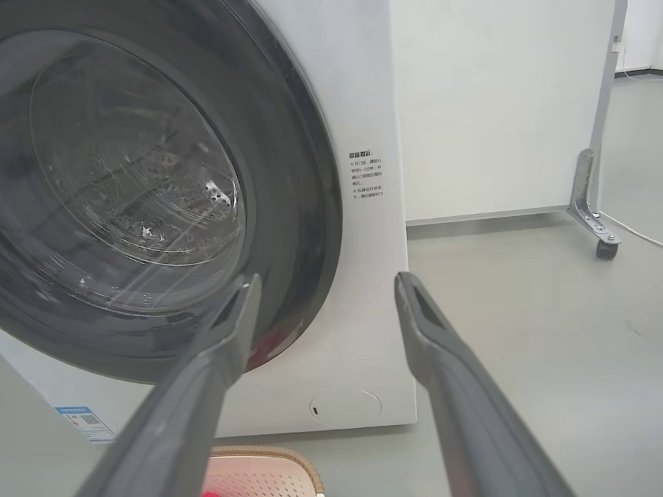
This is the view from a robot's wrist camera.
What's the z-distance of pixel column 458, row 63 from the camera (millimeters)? 811 mm
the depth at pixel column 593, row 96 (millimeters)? 830 mm
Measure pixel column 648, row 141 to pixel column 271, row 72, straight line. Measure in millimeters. 1912 mm
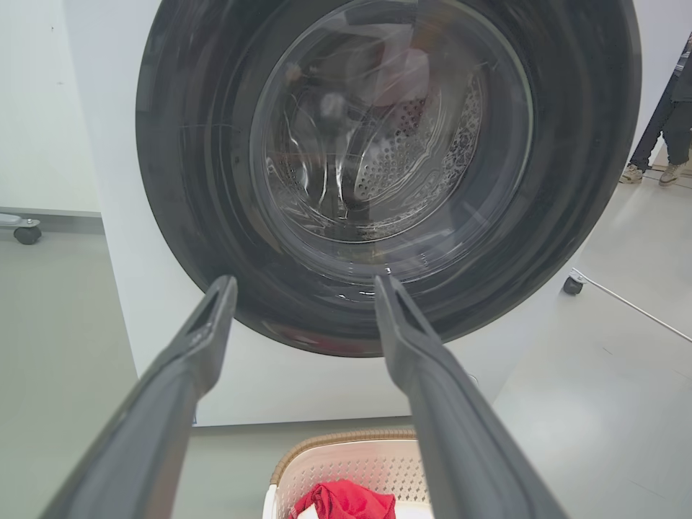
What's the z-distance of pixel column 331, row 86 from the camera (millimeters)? 341 mm
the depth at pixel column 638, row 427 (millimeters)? 826 mm
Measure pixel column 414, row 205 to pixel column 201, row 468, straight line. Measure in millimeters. 494 mm
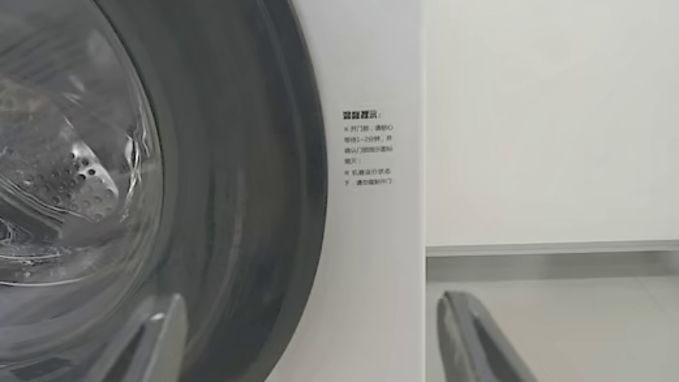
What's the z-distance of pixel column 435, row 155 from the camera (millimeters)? 1025 mm
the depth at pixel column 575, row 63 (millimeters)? 979 mm
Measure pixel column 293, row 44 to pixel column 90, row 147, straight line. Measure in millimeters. 167 mm
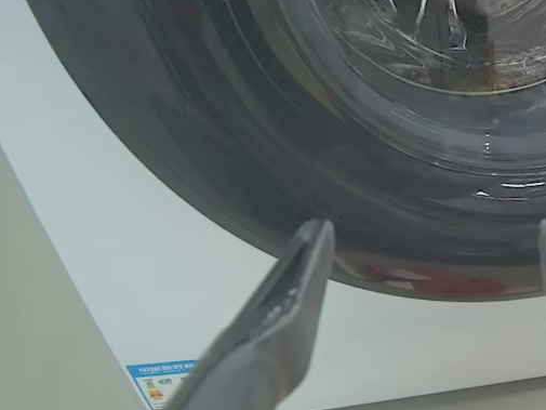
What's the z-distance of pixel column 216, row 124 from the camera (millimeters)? 287 mm
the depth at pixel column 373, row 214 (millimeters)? 315 mm
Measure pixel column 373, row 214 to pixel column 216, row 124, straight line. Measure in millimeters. 101 mm
